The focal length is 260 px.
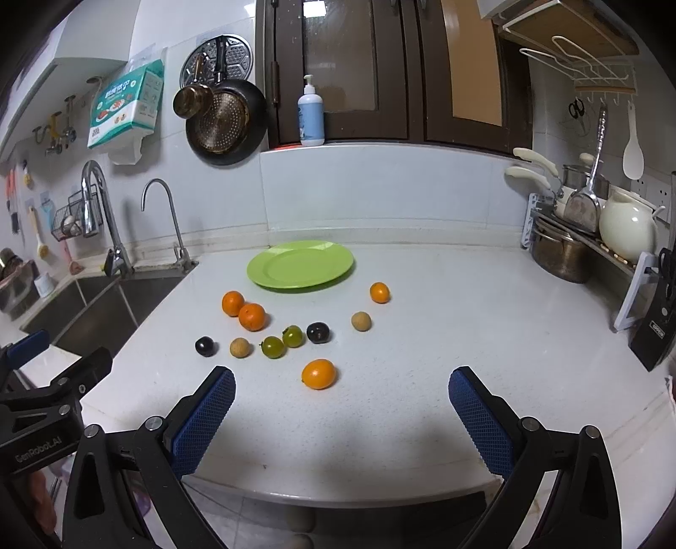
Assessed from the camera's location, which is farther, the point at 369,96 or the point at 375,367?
the point at 369,96

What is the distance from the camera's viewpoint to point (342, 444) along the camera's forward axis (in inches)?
8.54

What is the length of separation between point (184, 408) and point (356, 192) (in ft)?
1.95

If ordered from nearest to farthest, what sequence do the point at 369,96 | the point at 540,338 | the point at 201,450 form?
the point at 201,450, the point at 540,338, the point at 369,96

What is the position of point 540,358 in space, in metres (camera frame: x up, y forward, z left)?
(-0.097, 0.281, -0.281)

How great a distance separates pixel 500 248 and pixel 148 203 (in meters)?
1.03

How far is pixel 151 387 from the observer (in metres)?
0.26

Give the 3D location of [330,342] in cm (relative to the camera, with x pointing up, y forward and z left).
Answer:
(-6.9, 34.4, 1.5)

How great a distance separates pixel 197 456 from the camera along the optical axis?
67 millimetres

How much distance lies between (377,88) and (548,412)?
0.73 metres

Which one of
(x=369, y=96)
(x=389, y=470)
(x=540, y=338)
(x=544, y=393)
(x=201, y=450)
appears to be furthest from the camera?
(x=369, y=96)

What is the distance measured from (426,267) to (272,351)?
1.183 feet

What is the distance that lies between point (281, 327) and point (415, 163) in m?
0.47

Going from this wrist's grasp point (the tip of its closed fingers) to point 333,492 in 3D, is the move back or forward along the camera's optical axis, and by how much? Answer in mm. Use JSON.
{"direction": "forward", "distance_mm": 45}

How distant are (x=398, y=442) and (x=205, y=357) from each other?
269mm

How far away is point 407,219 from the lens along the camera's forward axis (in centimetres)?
62.1

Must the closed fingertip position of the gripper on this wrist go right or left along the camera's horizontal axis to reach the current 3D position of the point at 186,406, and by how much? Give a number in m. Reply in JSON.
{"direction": "left", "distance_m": 0.056}

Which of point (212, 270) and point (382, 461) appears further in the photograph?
point (212, 270)

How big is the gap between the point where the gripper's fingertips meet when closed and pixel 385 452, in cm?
14.4

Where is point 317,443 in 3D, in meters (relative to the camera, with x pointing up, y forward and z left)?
(-0.147, 0.218, 0.023)

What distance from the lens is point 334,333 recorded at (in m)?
0.36

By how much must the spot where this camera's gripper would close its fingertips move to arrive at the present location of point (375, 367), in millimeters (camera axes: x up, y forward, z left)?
(-56, 174, -40)

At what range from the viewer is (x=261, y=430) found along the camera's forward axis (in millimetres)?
229

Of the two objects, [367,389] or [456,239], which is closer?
[367,389]

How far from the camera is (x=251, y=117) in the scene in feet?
1.51

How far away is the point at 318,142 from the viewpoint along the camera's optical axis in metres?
0.54

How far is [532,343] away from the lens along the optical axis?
308mm
